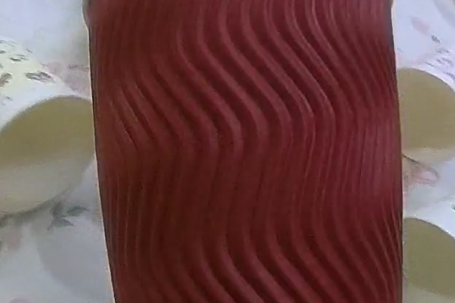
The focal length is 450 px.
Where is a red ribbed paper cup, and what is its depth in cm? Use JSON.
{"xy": [250, 205], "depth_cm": 7.7}
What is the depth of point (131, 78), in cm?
8.2
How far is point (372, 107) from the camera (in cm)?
8.5
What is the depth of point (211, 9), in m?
0.076
